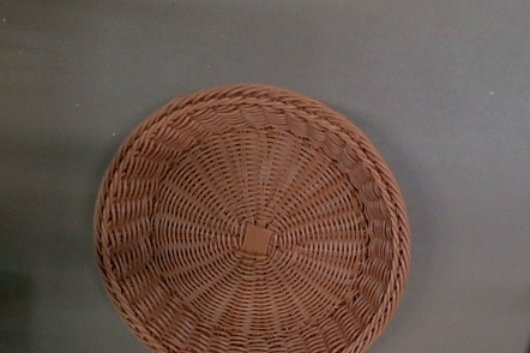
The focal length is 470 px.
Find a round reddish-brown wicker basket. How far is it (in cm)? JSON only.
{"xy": [253, 229], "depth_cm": 46.7}
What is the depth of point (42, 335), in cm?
51.1
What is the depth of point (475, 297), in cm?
50.3
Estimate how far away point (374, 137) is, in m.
0.460
